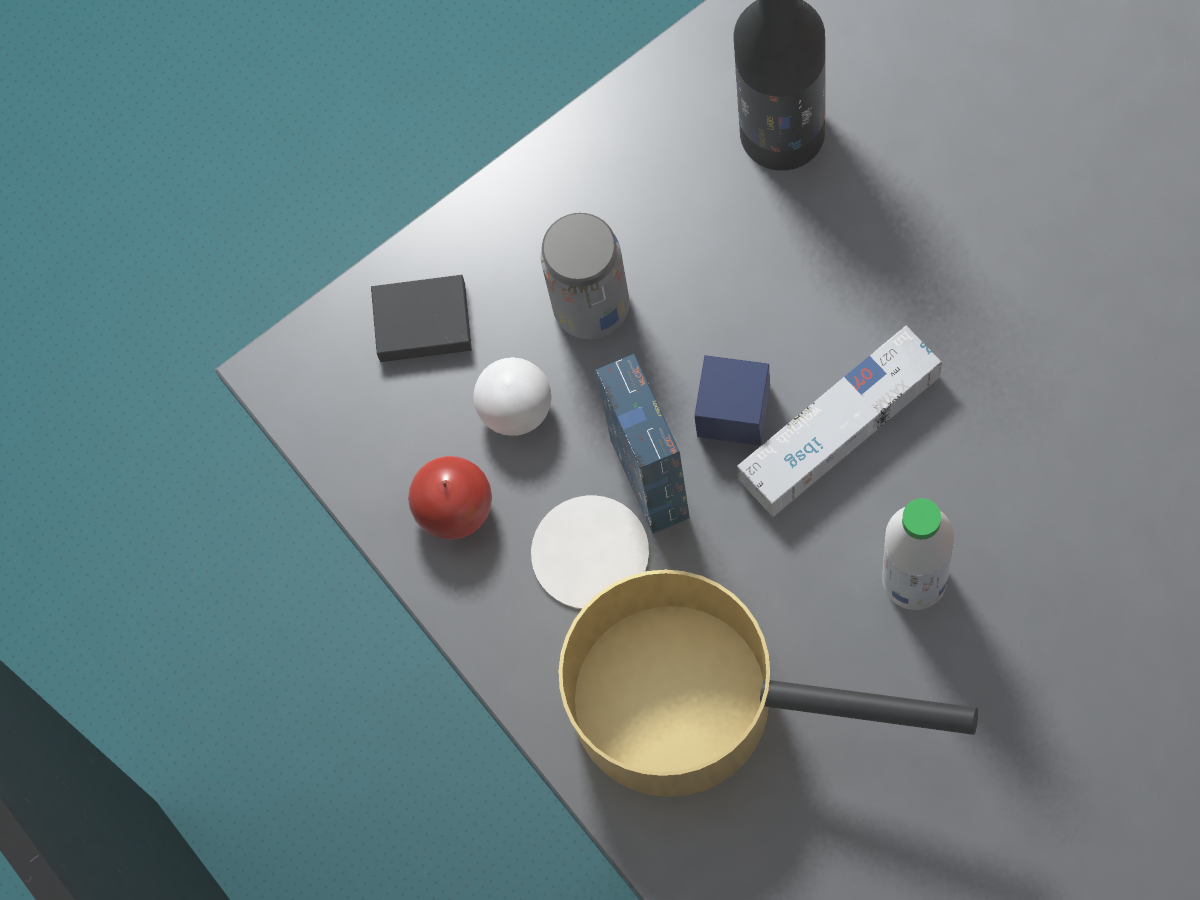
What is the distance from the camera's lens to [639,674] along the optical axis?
7.745 feet

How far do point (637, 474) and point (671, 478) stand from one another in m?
0.028

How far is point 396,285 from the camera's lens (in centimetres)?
247.0

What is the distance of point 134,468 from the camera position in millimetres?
3463

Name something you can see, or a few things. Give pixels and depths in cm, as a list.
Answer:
- coaster (587, 548): 239.9 cm
- bottle (917, 555): 223.7 cm

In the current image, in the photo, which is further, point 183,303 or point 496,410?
point 183,303

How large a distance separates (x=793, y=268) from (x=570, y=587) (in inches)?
13.65

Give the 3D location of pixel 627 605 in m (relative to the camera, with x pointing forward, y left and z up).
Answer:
(2.351, -0.023, -0.129)

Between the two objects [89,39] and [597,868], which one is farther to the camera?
[89,39]

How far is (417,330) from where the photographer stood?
2455mm

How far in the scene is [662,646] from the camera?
2367mm

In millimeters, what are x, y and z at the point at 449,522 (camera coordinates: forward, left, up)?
(2364, 126, -61)

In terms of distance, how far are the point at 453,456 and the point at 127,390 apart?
3.943 feet

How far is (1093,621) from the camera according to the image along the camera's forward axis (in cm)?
235.0

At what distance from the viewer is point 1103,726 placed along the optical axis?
2.321m

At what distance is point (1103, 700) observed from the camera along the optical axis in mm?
2328

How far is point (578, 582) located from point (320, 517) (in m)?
1.083

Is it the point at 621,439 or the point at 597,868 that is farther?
the point at 597,868
